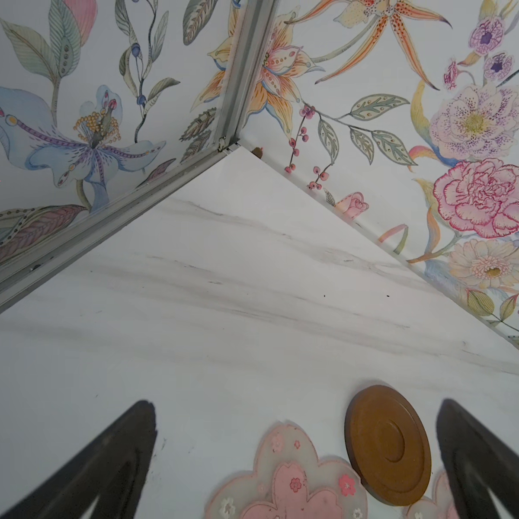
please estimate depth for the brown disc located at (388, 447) I'd estimate 32.5 centimeters.
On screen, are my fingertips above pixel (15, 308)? No.
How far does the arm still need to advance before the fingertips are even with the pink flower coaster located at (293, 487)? Still 8.9 centimeters.
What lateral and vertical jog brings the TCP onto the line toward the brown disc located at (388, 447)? 10.6 centimeters right and 24.0 centimeters down.
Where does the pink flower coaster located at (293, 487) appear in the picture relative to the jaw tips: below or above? The pink flower coaster located at (293, 487) appears below the jaw tips in the picture.
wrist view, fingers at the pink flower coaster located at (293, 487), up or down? Down, in its own frame.
